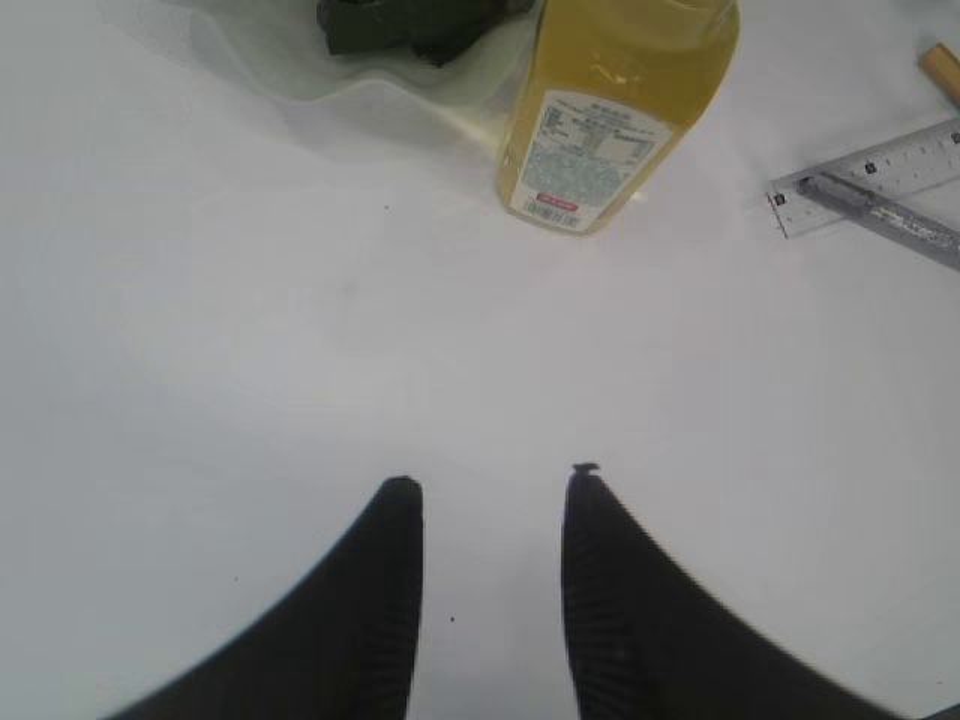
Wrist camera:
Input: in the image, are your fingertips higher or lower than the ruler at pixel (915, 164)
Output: Lower
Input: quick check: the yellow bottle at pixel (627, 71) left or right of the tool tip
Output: right
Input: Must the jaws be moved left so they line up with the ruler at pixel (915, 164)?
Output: No
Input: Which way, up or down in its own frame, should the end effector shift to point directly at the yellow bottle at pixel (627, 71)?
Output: up
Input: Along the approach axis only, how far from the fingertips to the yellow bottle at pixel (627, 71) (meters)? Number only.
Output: 0.131
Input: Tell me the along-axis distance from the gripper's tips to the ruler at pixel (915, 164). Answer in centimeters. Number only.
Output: 28.0
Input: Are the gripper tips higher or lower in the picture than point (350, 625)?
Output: Higher
